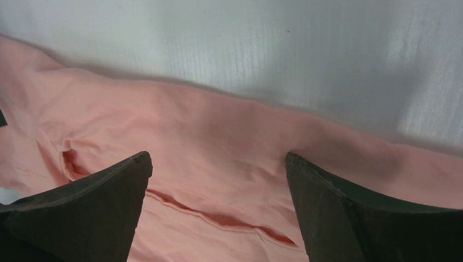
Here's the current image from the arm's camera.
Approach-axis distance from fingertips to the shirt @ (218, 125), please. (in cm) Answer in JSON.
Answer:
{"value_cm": 2.4}
